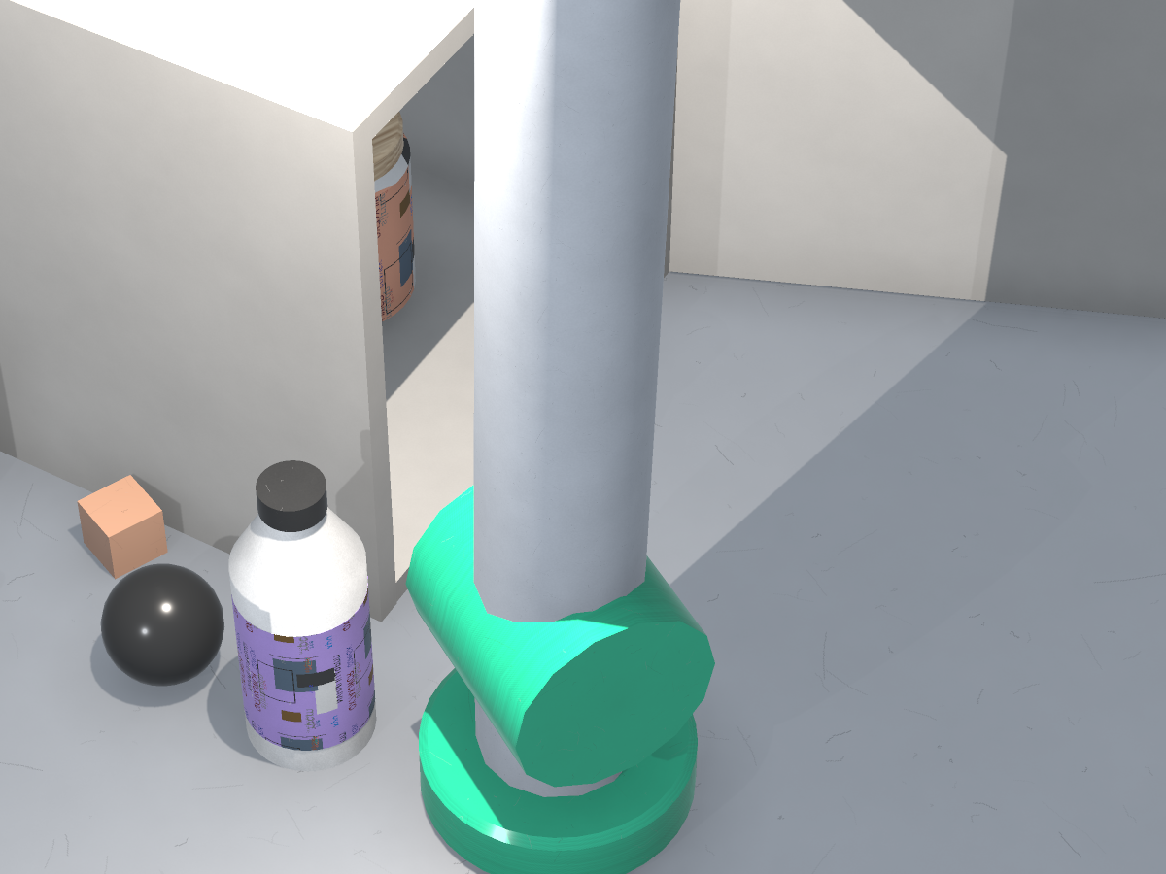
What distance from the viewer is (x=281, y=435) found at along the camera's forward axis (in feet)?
4.586

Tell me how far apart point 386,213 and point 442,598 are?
0.292 metres

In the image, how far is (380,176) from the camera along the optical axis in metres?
1.508

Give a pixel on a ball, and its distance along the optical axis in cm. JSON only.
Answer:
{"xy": [162, 624], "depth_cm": 138.5}

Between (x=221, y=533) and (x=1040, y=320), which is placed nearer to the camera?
(x=221, y=533)

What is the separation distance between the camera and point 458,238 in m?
1.625

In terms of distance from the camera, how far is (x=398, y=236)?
154.2 cm

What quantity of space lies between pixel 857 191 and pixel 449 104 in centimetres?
22.3

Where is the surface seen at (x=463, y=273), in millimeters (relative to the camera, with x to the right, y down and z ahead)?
(-63, -86, 1605)

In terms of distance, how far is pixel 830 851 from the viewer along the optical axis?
4.465ft

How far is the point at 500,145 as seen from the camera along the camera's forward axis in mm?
1091

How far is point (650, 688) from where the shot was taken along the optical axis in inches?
50.46

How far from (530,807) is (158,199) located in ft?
1.020

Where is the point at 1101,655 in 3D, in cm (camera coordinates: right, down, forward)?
(24.5, 10.3, 144.2)

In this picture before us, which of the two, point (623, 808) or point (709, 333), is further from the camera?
point (709, 333)

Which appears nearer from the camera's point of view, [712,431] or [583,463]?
[583,463]

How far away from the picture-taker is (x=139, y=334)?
1404 mm

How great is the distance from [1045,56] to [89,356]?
1.587 feet
